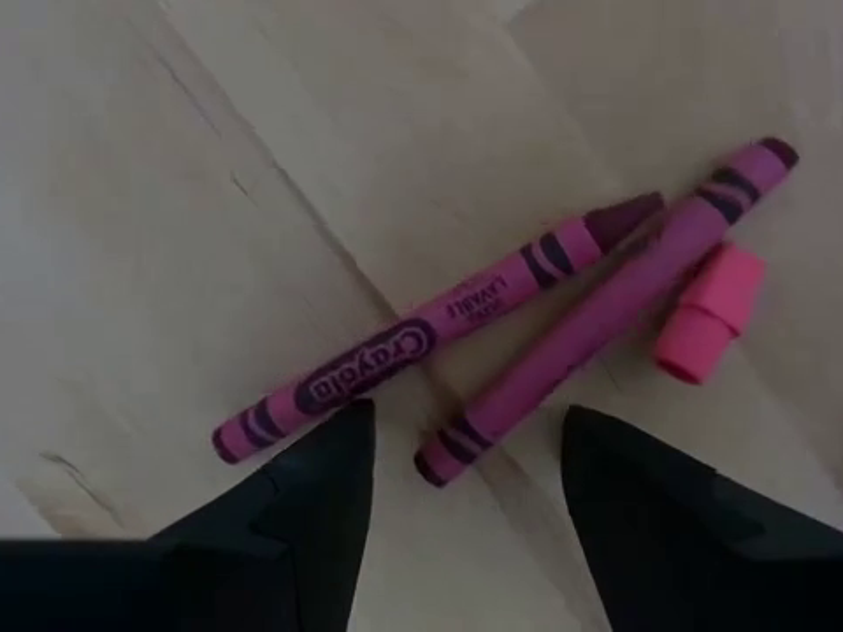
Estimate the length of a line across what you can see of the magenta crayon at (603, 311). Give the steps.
Actual size ≈ 8.0 cm
Opposite edges: (427, 480), (782, 142)
Size in the image = √((782 − 427)² + (480 − 142)²) = 490 px
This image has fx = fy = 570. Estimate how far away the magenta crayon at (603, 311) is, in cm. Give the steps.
Depth = focal length × actual size / size in the image = 570 × 8.0 / 490 = 9.3 cm
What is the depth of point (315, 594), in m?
0.07
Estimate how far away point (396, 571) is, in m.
0.11
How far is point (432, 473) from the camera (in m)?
0.10
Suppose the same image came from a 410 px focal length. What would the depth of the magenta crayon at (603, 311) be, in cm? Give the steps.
Depth = focal length × actual size / size in the image = 410 × 8.0 / 490 = 6.7 cm
